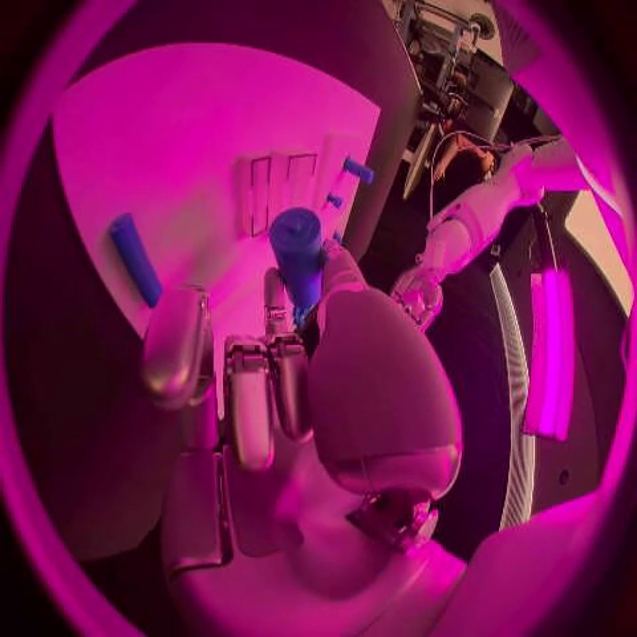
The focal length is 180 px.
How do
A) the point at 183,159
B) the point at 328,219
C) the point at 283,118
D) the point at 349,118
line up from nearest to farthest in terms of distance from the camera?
the point at 183,159 < the point at 283,118 < the point at 349,118 < the point at 328,219

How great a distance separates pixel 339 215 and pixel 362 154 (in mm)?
101

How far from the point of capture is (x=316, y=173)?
0.609 ft

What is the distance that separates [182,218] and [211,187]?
0.027 m

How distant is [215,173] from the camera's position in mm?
97

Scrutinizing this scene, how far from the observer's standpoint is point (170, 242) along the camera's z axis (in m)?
0.093

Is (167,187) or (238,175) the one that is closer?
(167,187)

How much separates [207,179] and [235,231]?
0.159 ft

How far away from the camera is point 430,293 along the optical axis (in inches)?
11.87

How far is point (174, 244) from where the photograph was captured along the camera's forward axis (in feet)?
0.319

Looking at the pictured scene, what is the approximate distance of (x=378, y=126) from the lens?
0.252 m

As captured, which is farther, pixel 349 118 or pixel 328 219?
pixel 328 219

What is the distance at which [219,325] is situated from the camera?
0.592 ft

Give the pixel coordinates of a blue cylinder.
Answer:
(297, 254)

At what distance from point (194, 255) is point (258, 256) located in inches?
3.00

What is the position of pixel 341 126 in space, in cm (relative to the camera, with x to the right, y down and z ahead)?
(3.4, -19.1, 17.4)

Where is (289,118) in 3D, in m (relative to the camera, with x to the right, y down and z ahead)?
(-0.022, -0.138, 0.117)

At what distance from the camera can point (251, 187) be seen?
119mm
